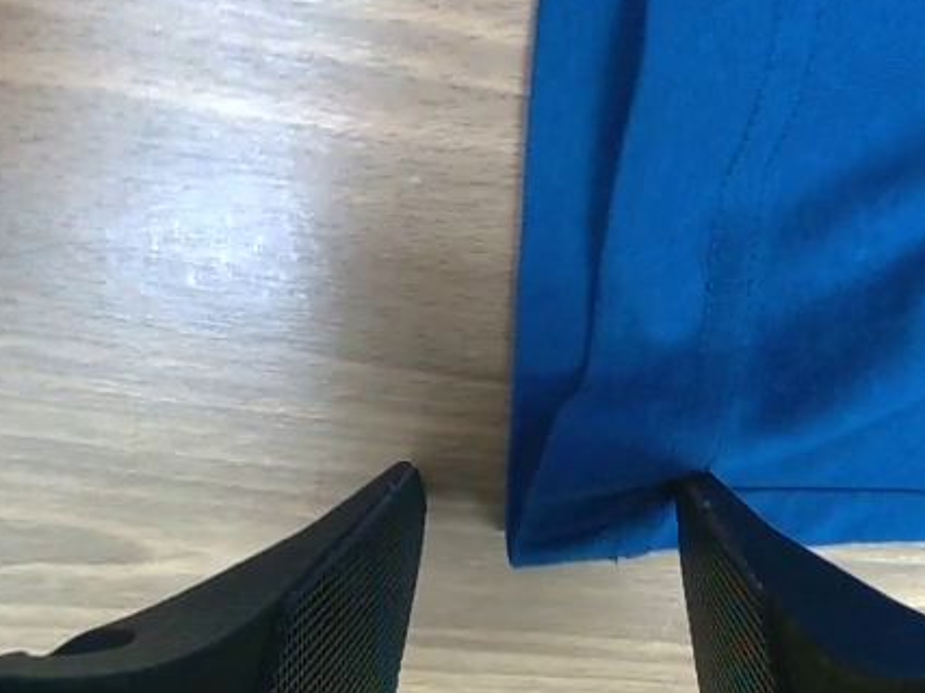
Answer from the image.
Determine how far the end effector tips are from the blue cloth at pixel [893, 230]. About 0.072 m straight-line.
